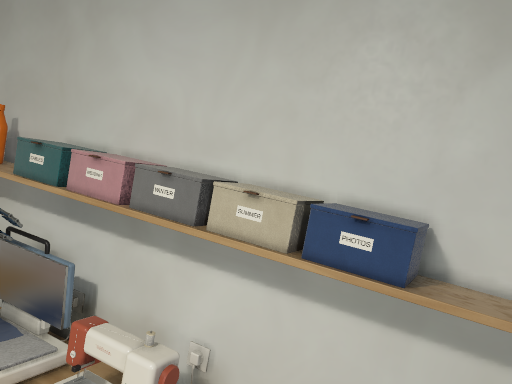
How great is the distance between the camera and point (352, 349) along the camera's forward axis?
1.295m

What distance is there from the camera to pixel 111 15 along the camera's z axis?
1.768m

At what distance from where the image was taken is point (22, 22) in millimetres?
2028

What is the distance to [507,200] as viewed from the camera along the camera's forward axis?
1.118 meters

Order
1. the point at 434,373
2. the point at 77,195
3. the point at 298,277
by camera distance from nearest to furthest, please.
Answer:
the point at 434,373
the point at 298,277
the point at 77,195

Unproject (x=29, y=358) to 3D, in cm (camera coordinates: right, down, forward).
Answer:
(-76.8, 56.5, 151.5)

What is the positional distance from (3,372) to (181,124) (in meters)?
0.995

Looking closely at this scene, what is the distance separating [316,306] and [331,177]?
0.391m

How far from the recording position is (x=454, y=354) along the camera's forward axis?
1.169 m

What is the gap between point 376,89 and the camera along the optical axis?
1.275 meters

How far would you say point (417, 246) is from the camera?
3.516 ft

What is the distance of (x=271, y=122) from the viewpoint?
1.430 metres

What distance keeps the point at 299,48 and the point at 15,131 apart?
140.3cm

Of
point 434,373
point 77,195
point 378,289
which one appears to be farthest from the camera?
point 77,195

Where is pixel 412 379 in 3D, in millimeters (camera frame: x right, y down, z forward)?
(426, 510, 1216)

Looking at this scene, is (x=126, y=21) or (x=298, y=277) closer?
(x=298, y=277)

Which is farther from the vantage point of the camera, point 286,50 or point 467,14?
point 286,50

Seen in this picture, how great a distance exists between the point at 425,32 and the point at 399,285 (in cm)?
68.9

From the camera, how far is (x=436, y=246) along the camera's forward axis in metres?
1.194

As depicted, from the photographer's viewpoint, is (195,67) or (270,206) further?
(195,67)

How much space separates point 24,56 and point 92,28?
43.3 cm

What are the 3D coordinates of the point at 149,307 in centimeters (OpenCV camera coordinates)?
(-39.4, 42.7, 165.2)

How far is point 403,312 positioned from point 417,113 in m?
0.548
